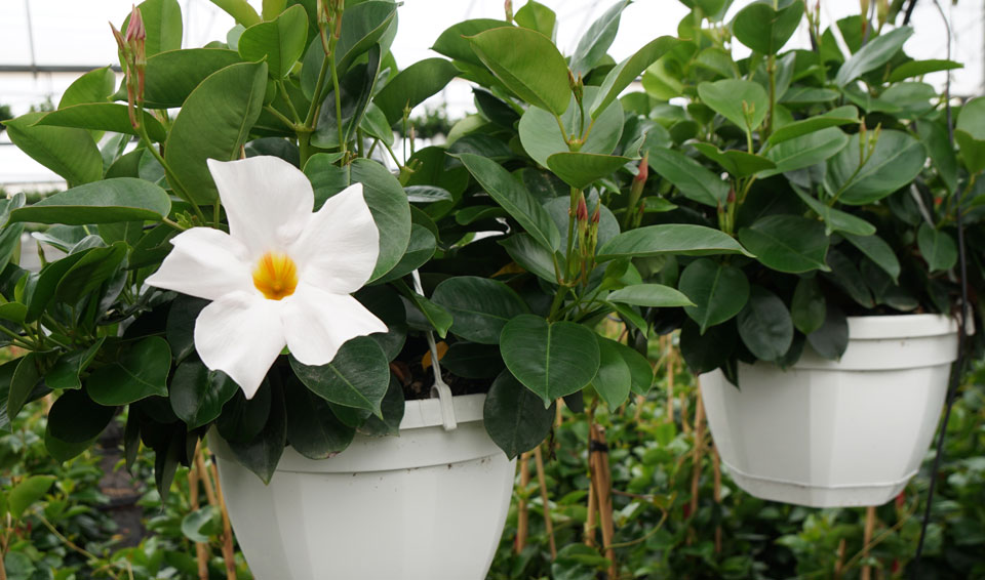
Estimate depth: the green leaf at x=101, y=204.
Around 47.9 cm.
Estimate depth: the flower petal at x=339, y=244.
Around 43.2 cm.
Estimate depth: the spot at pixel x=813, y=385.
Around 70.9 cm.
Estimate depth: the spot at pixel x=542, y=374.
Around 50.1 cm.
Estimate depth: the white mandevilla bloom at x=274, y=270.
Around 44.6 cm.
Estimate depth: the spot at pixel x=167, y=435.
Around 54.5 cm.
